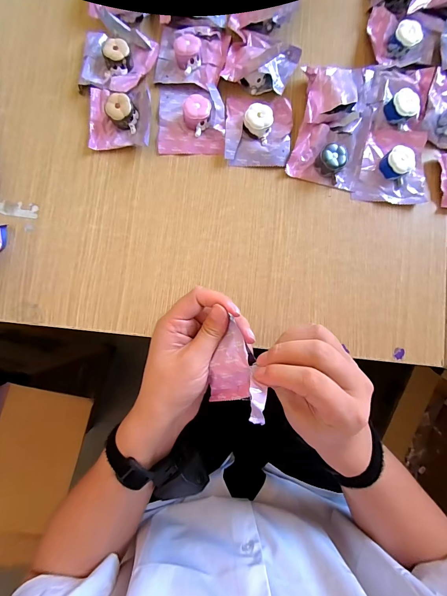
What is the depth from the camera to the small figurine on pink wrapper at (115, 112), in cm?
35.1
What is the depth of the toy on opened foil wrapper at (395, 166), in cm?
35.4
